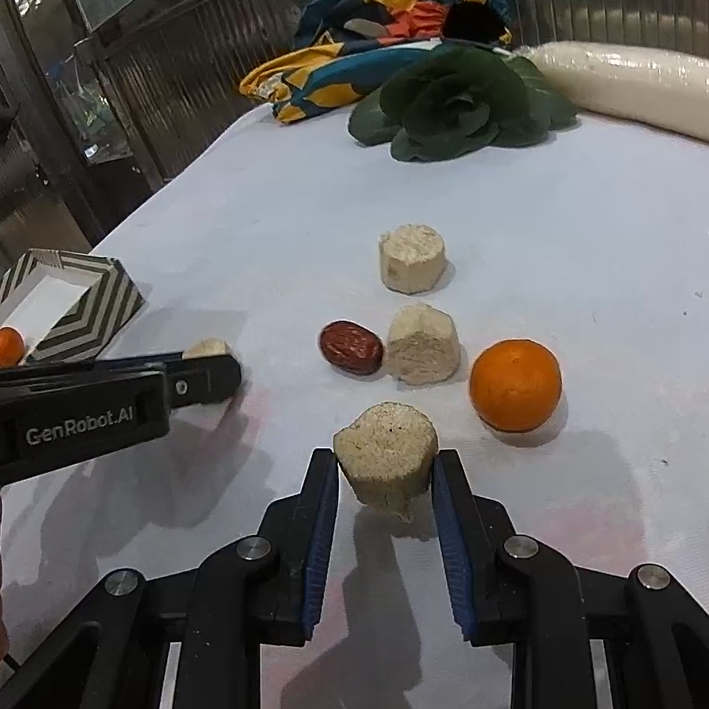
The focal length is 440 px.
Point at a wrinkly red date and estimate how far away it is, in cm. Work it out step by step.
Location: (346, 343)
Opposite edges: (320, 332), (381, 362)
Size in pixels = √((381 − 320)² + (362 − 332)²) = 68 px
True size ≈ 2.9 cm
Distance = focal length × true size / size in pixels = 440 × 2.9 / 68 = 18.8 cm
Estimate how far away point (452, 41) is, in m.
0.371
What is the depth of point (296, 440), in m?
0.168
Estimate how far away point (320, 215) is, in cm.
27.8
